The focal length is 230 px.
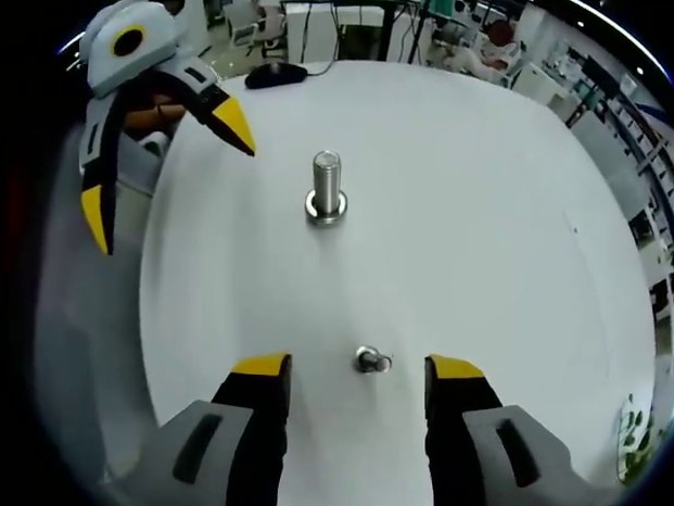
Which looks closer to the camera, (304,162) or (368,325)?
(368,325)

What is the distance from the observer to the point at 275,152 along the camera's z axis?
23.9cm

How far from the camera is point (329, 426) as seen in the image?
13.6cm

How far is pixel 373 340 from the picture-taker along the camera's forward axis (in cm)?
16.4

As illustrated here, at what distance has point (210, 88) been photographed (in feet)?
0.40

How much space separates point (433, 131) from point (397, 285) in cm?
23.0

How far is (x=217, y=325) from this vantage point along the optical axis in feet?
0.54

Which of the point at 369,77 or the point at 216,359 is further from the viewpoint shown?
the point at 369,77

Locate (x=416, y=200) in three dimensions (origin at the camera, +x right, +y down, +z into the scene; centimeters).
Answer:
(7.9, -5.3, 21.7)

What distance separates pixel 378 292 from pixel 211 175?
0.22m

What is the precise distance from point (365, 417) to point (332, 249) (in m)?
0.14

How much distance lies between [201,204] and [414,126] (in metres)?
0.28

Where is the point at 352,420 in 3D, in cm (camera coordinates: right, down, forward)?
(1.0, 12.4, 13.8)

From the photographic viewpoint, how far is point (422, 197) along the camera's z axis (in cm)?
21.9

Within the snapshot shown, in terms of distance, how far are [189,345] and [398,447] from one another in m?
0.19

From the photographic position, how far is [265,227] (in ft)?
0.65

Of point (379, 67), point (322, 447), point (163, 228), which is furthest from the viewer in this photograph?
point (379, 67)

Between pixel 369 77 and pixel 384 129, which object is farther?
pixel 369 77

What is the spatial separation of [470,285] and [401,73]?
17.39 inches

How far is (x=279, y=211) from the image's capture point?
0.678 feet

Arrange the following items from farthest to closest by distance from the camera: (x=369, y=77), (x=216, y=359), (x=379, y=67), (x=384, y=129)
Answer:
1. (x=379, y=67)
2. (x=369, y=77)
3. (x=384, y=129)
4. (x=216, y=359)

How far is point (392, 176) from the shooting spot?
22.8 cm

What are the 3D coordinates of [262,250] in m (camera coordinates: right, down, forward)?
(-0.064, -0.002, 0.190)
